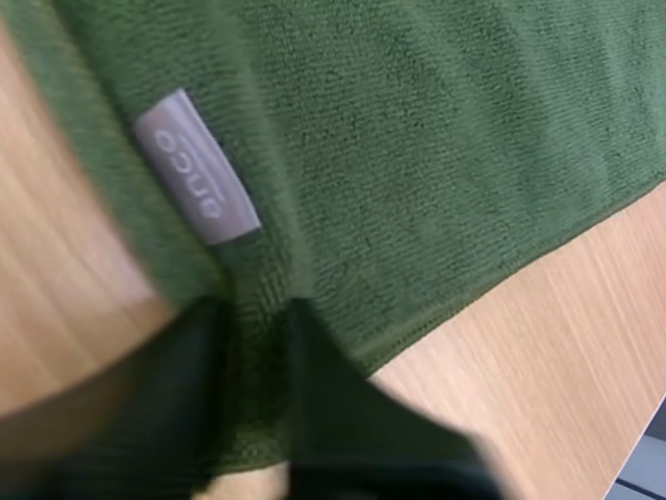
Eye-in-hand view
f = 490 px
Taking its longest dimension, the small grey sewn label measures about 3.6 cm.
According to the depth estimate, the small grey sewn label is 11.3 cm from the camera.
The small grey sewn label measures 1.5 cm across.
